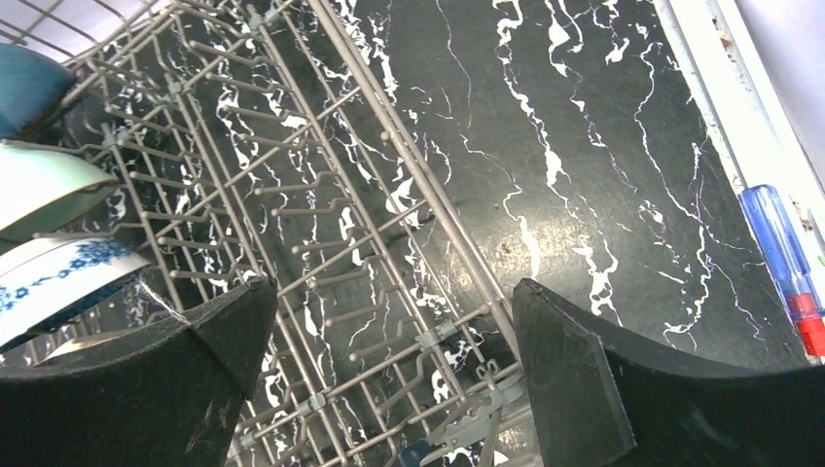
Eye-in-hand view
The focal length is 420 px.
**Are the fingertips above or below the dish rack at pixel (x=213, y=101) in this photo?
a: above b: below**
b

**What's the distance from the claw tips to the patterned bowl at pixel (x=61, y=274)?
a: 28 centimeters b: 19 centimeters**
a

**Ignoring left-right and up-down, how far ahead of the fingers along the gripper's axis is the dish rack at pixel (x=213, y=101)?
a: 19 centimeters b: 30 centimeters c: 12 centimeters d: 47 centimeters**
b

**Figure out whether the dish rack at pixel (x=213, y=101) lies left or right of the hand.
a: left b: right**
a

